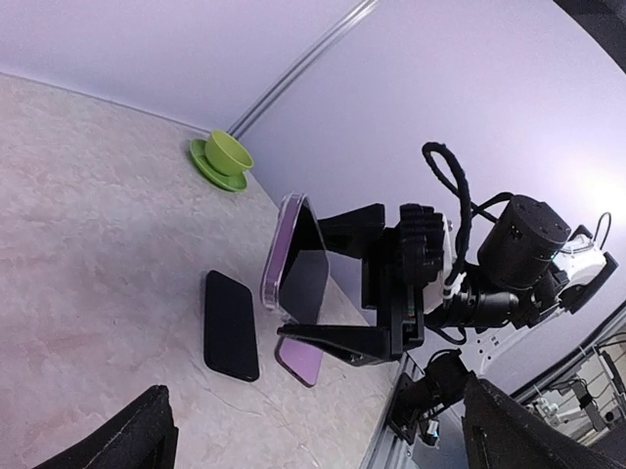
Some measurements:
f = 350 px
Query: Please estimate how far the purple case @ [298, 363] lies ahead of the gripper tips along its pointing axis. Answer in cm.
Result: 26.2
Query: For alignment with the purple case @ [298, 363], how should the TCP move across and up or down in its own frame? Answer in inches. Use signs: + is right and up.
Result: [-0.8, -10.5]
